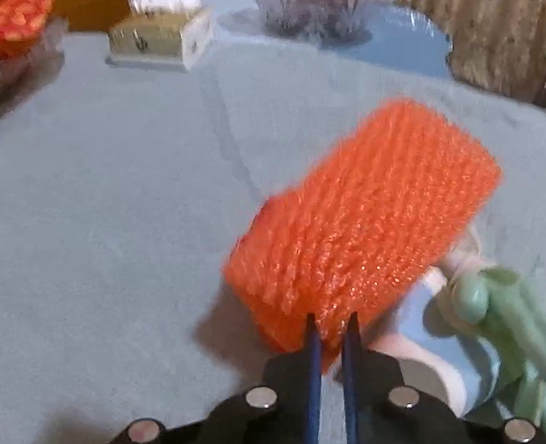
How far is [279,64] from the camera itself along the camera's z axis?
0.434 metres

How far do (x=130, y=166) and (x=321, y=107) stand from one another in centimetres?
19.5

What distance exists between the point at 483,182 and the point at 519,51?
2.126 metres

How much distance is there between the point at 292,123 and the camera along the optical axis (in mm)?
342

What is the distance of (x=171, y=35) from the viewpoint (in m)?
0.400

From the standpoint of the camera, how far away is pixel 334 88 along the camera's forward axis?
40.0cm

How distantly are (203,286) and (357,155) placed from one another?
4.60 inches

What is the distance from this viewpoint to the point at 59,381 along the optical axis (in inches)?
6.37

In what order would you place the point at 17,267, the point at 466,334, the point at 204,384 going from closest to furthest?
1. the point at 466,334
2. the point at 204,384
3. the point at 17,267

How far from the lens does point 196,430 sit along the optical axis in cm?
7.4

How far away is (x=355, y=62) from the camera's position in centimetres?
43.8

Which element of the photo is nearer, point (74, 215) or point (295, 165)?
point (74, 215)

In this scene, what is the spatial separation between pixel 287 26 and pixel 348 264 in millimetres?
518

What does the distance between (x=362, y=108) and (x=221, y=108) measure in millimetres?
144

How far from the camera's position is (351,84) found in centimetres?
40.7

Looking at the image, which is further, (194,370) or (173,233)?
(173,233)

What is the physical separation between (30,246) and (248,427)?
0.746 ft

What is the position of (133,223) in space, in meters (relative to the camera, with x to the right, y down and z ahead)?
(-0.095, 0.000, 0.243)

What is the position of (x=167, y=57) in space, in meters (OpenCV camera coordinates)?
(-0.135, -0.201, 0.421)

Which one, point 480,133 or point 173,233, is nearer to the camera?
point 173,233

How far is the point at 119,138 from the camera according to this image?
31.6cm

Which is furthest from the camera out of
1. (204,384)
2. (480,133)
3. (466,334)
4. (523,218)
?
(480,133)

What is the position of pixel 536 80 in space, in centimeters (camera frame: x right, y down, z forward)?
(142.6, -81.7, 160.7)
